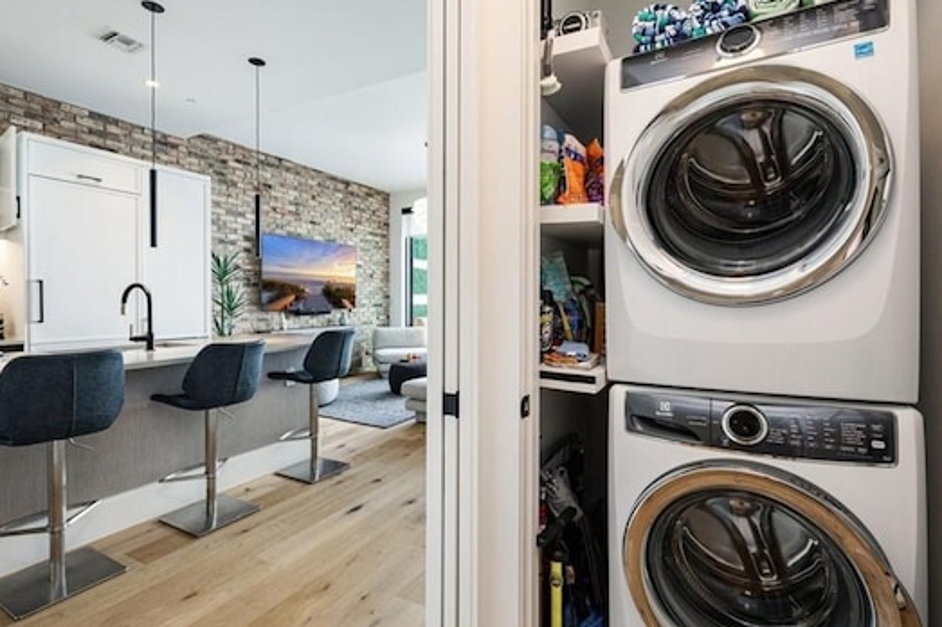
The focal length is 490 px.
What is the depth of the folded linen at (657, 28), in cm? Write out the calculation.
Edges: (631, 28), (690, 28)
Actual span ~ 15.6 cm
Apparent span = 690 - 631 = 59 px
Distance from the camera = focal length * actual span / apparent span = 490 * 15.6 / 59 = 129.6 cm
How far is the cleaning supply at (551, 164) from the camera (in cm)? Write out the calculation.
Edges: (550, 124), (549, 204)
Actual span ~ 22.6 cm
Apparent span = sqrt((550 - 549)**2 + (204 - 124)**2) = 80 px
Distance from the camera = focal length * actual span / apparent span = 490 * 22.6 / 80 = 138.4 cm
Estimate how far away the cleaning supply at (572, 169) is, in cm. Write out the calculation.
Edges: (572, 135), (572, 204)
Actual span ~ 19.9 cm
Apparent span = 204 - 135 = 69 px
Distance from the camera = focal length * actual span / apparent span = 490 * 19.9 / 69 = 141.3 cm
